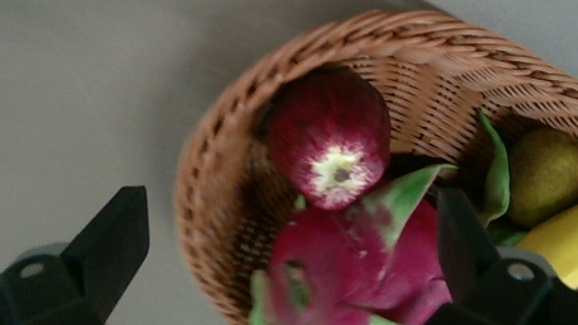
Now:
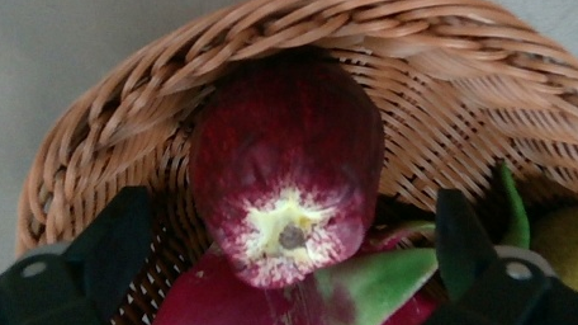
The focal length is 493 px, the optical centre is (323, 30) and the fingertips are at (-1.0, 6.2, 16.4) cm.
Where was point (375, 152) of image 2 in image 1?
[382, 118]
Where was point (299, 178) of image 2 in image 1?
[336, 139]
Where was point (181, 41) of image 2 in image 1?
[250, 78]
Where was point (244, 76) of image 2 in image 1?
[290, 90]
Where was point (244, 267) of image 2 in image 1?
[317, 198]
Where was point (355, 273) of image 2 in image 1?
[386, 194]
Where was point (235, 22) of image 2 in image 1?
[279, 59]
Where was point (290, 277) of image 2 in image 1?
[346, 198]
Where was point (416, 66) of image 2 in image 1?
[401, 59]
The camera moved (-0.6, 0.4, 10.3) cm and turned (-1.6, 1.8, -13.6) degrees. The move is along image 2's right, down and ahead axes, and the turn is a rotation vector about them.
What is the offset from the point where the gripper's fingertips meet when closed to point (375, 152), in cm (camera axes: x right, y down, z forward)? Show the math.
Same point in image 1: (382, 118)
Lens distortion: small
Corrected for the turn = (382, 118) rotated by (1.6, -1.8, 13.6) degrees = (346, 113)
Disparity in y = 113 - 152 = -39 px
Pixels from centre = 113 - 30 = 83 px
Depth = (focal length * move down - pixels from centre * move ahead) / disparity = (493 * 0.4 - 83 * 10.3) / (-39) = (197.2 - 854.9) / (-39) = -657.7 / (-39) = 16.9 cm
Right of the camera = (x - centre x) * depth / focal length = (375 - 323) * 16.9 / 493 = 1.8 cm
Down from the camera = (y - centre y) * depth / focal length = (152 - 30) * 16.9 / 493 = 4.2 cm
From the fingertips = (right, down, depth) - fingertips = (1.8, 4.2, 16.9) - (-1.0, 6.2, 16.4) = (2.8, -2.0, 0.5) cm
Between the fingers? no
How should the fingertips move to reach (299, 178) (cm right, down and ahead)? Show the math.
Same point in image 1: (336, 139)
Lens distortion: small
Corrected for the turn = (336, 139) rotated by (1.6, -1.8, 13.6) degrees = (296, 123)
Disparity in y = 123 - 178 = -55 px
Pixels from centre = 123 - 30 = 93 px
Depth = (focal length * move down - pixels from centre * move ahead) / disparity = (493 * 0.4 - 93 * 10.3) / (-55) = (197.2 - 957.9) / (-55) = -760.7 / (-55) = 13.8 cm
Right of the camera = (x - centre x) * depth / focal length = (299 - 323) * 13.8 / 493 = -0.7 cm
Down from the camera = (y - centre y) * depth / focal length = (178 - 30) * 13.8 / 493 = 4.1 cm
From the fingertips = (right, down, depth) - fingertips = (-0.7, 4.1, 13.8) - (-1.0, 6.2, 16.4) = (0.3, -2.1, -2.6) cm
Between the fingers? no
